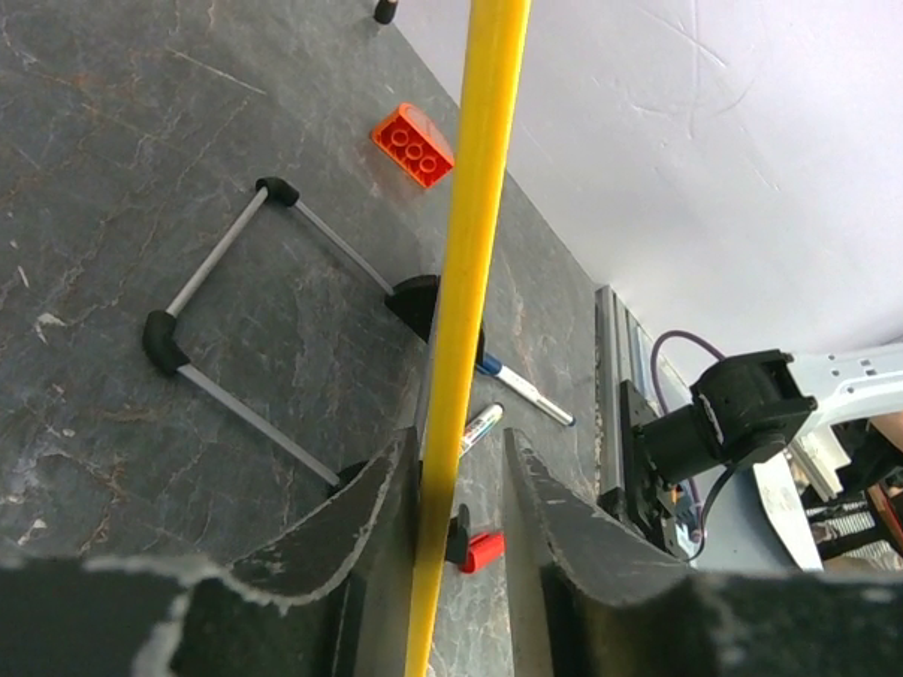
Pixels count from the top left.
(1) Scanning this photo from bottom to top, which do you reach first, the yellow strip at (479,142) or the marker at (483,417)?
A. the yellow strip
B. the marker
Solution: B
(2) Is the claim 'the marker at (483,417) is nearer the camera than the yellow strip at (479,142)' true?
A. yes
B. no
Solution: B
